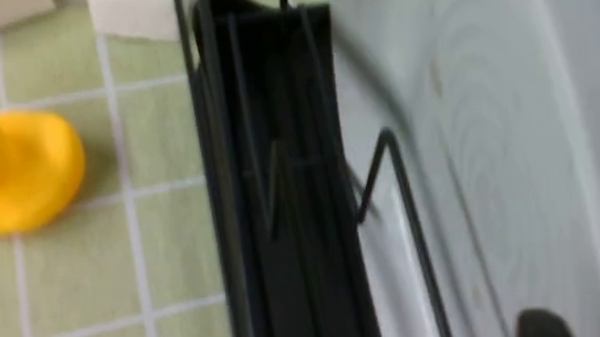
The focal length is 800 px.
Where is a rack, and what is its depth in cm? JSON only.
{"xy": [291, 206], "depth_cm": 27.5}
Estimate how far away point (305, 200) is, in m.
0.288
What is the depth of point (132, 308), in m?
0.282
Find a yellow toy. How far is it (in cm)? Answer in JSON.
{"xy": [36, 153], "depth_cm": 28.4}
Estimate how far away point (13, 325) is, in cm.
27.7
